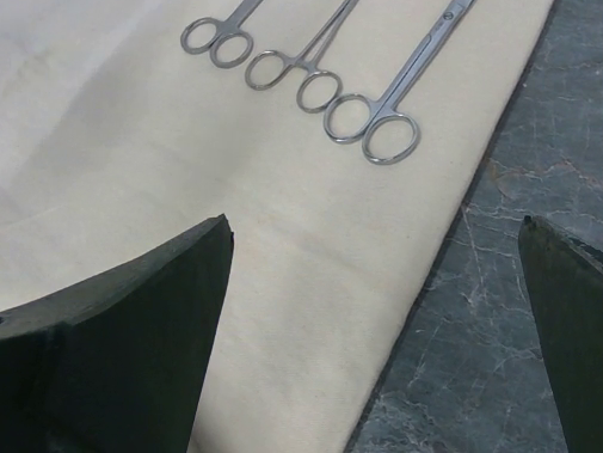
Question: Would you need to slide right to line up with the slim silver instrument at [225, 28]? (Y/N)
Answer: N.

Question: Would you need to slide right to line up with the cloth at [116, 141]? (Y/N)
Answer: N.

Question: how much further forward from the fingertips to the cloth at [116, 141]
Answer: 12 cm in the pointing direction.

